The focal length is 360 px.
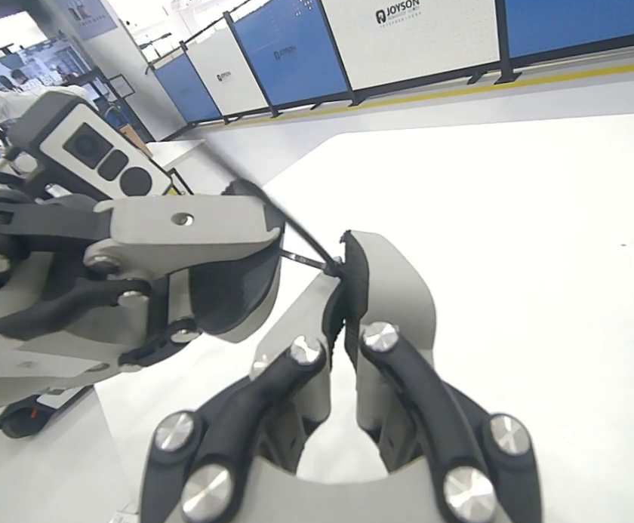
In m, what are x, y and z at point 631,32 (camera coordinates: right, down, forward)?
(1.617, -1.177, 1.569)

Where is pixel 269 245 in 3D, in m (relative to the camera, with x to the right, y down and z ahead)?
(-0.014, -0.006, 0.114)

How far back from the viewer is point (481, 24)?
1986mm

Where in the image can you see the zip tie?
(306, 260)

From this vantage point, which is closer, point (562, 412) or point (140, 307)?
point (140, 307)

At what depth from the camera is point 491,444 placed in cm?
6.4

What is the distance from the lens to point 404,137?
0.546 meters

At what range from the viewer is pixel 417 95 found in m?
2.416

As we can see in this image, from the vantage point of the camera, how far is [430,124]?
6.648 feet

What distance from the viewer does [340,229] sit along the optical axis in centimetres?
42.8

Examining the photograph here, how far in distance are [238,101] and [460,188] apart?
14.131 feet

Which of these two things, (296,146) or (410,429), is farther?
(296,146)

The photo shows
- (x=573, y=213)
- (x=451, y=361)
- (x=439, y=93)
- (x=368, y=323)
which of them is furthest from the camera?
(x=439, y=93)

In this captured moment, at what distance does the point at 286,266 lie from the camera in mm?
419

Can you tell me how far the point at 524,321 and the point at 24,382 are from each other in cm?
27.6

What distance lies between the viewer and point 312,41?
290.6cm

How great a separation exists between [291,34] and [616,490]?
356.5cm

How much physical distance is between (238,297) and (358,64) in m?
3.109
